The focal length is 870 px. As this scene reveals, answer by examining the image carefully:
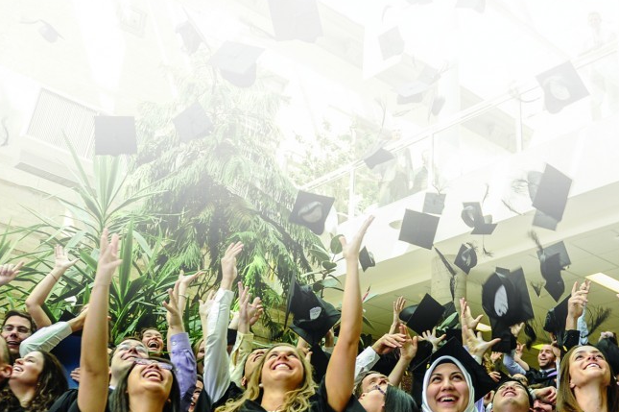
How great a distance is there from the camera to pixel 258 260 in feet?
20.5

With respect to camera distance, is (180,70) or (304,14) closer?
(304,14)

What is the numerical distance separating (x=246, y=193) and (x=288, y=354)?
13.6 ft

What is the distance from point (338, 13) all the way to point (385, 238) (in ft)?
19.9

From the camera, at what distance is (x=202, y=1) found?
43.4 ft

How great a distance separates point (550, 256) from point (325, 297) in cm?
427

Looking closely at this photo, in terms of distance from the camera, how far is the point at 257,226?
21.8ft

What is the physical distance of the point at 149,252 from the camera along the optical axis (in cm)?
558

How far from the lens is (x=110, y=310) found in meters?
5.03

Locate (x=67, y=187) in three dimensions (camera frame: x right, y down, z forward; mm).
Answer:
(-2777, -205, 10376)

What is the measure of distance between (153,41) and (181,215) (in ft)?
22.0

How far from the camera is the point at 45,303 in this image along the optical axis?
4947mm

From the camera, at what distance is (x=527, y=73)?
13.4 metres

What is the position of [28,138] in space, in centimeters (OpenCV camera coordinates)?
(-316, -75, 1021)

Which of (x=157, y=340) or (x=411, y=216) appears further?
(x=411, y=216)

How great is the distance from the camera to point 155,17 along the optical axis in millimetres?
12592

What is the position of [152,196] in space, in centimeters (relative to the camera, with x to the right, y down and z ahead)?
(-112, -7, 635)

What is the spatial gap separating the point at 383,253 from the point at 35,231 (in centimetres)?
364

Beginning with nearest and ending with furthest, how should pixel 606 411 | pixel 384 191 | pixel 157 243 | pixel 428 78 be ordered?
pixel 606 411 → pixel 157 243 → pixel 428 78 → pixel 384 191

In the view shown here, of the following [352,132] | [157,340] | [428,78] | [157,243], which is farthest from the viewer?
[352,132]

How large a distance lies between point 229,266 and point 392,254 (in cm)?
525

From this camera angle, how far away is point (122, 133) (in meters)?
4.85
